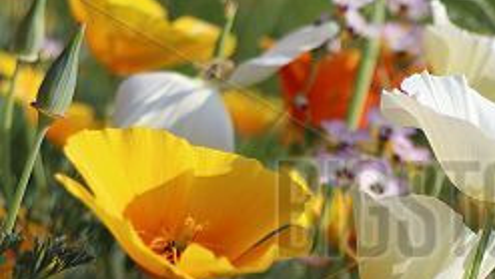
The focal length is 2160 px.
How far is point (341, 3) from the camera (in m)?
0.599
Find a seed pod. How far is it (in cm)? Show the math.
Pixel: (61, 81)
Edge pixels: (47, 115), (83, 25)
Size in the image = √((83 − 47)² + (115 − 25)²) = 97 px
Real size ≈ 2.2 cm
Depth = focal length × real size ÷ size in the image = 2160 × 2.2 ÷ 97 = 49.0 cm
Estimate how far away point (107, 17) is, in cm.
56.9
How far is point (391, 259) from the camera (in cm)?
48.3
